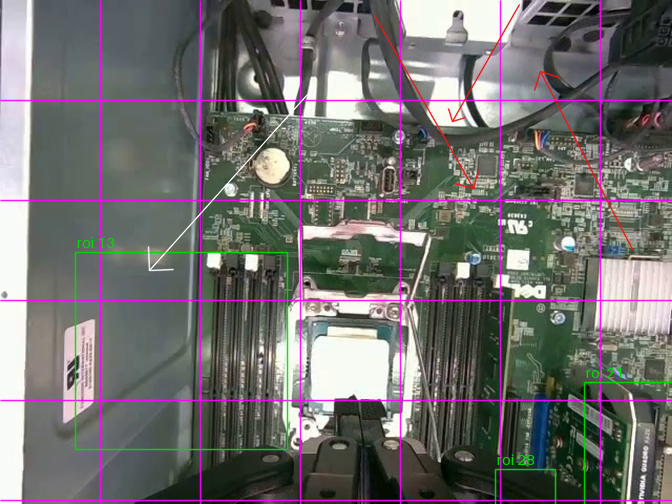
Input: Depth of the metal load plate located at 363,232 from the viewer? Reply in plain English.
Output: Approximately 19.0 centimetres.
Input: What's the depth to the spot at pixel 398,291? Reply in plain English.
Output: Looks like 24.4 centimetres.
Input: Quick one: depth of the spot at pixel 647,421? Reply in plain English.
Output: It's about 17.8 centimetres away.
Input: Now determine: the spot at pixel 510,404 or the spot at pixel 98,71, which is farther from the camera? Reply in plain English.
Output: That's the spot at pixel 510,404.
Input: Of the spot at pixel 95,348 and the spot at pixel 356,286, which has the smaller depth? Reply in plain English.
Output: The spot at pixel 95,348 is closest.
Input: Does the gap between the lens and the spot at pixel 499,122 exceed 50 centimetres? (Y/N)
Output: N
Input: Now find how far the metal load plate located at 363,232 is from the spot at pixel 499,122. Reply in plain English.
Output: Around 12.9 centimetres.
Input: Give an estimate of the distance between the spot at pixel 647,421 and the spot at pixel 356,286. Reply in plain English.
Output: About 15.0 centimetres.
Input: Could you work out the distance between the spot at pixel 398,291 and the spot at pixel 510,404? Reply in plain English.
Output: 9.2 centimetres or so.
